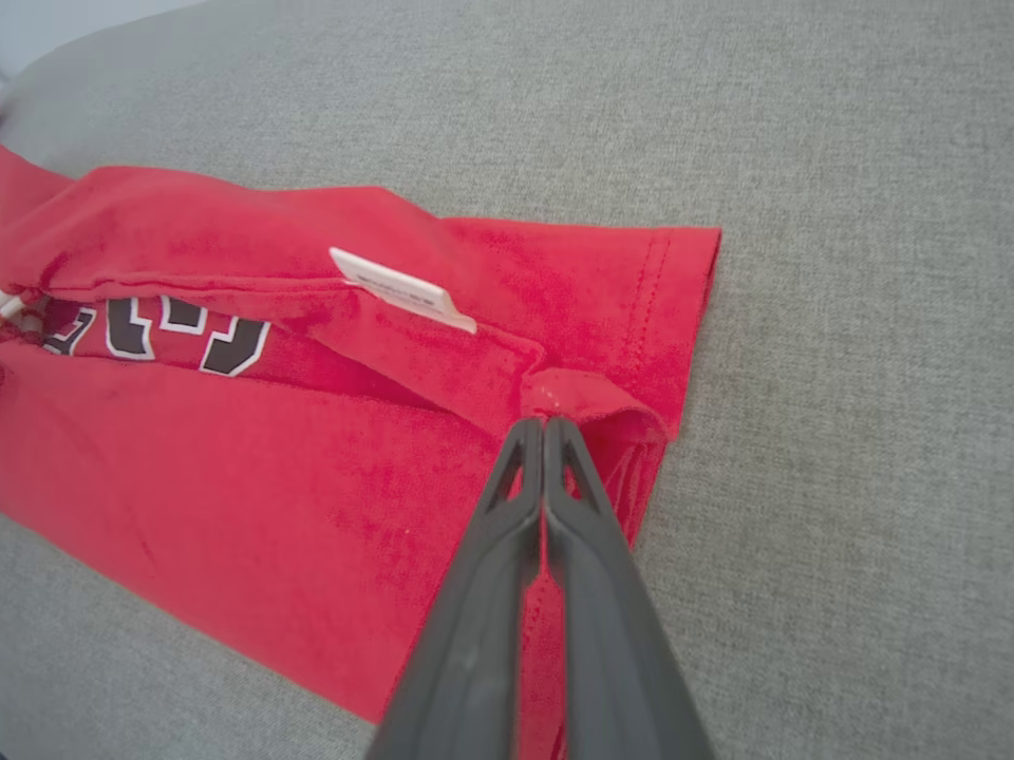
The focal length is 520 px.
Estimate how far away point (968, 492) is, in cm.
10.6
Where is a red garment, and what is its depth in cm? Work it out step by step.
Location: (262, 492)
Opposite edges: (260, 661), (318, 189)
Size in the image = √((318 − 260)² + (661 − 189)²) = 476 px
Physical size ≈ 14.1 cm
Depth = focal length × physical size ÷ size in the image = 520 × 14.1 ÷ 476 = 15.4 cm
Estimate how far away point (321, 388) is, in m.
0.154
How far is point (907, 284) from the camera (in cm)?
12.6
